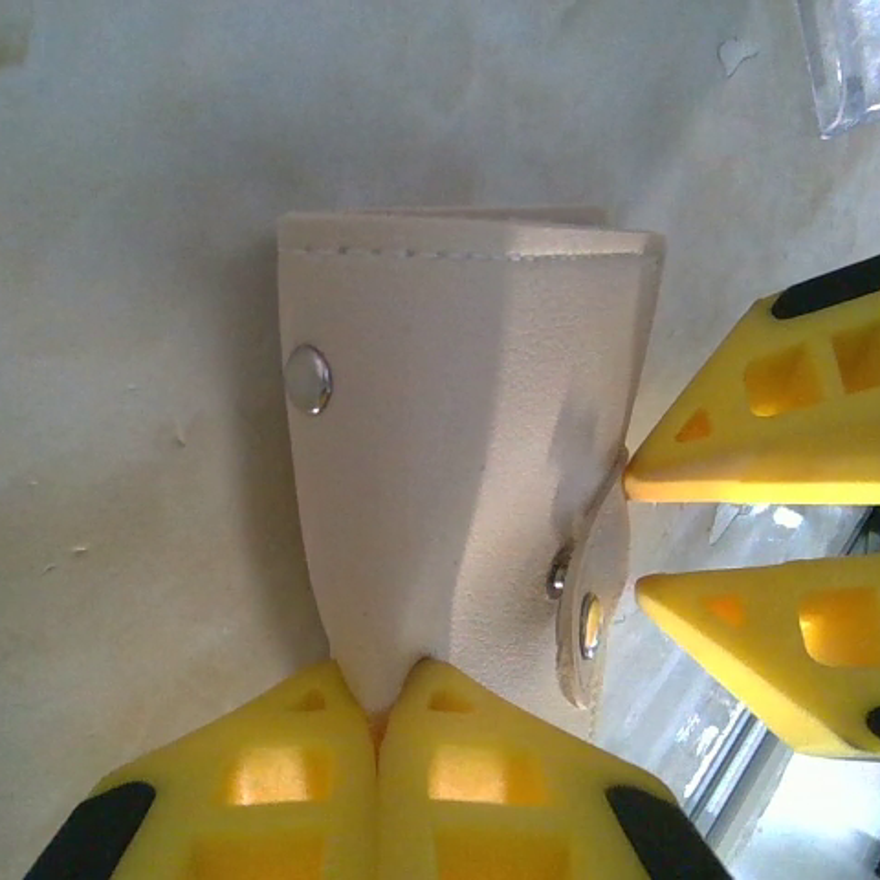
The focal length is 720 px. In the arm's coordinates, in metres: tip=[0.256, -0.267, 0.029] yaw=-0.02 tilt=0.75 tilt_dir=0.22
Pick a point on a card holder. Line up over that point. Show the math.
Card holder: pixel (440, 404)
Going straight down, the gripper lands at: (303, 657)
Error right in the picture ≈ -0.002 m
Error up in the picture ≈ 0.043 m
Picture right, in the arm's axes = (cos(yaw), sin(yaw)) = (cos(-0.02), sin(-0.02)) = (1.000, -0.020)
Picture up, in the arm's axes = (-sin(yaw), cos(yaw)) = (0.020, 1.000)
Move = error right × picture right + error up × picture up = -0.002 × (1.000, -0.020) + 0.043 × (0.020, 1.000) = (-0.001, 0.043) m
Goal = tip + move = (0.256, -0.267) + (-0.001, 0.043) = (0.255, -0.224) m
Distance to move = √((-0.001)² + 0.043²) = 0.043 m
Lined up to begin with (within 0.02 m)? 0.043 ≥ 0.02, so no
